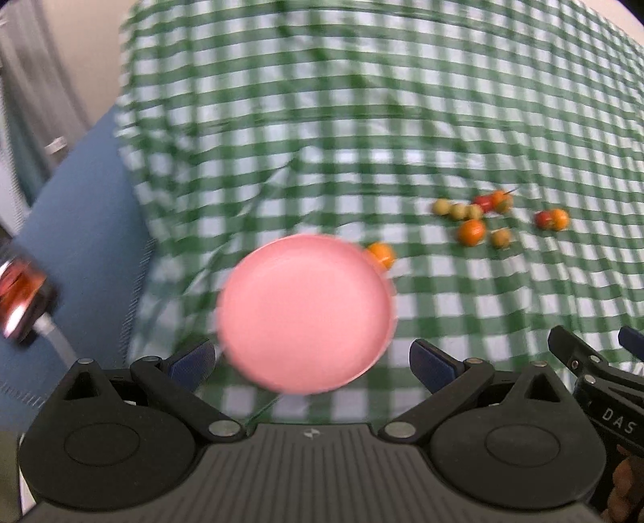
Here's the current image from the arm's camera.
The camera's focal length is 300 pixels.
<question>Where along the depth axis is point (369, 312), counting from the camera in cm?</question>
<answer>I'd estimate 33.7 centimeters.</answer>
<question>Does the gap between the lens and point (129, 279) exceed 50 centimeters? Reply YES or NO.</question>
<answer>NO</answer>
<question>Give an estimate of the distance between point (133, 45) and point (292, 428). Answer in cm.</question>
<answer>Estimated: 63.7 centimeters.</answer>
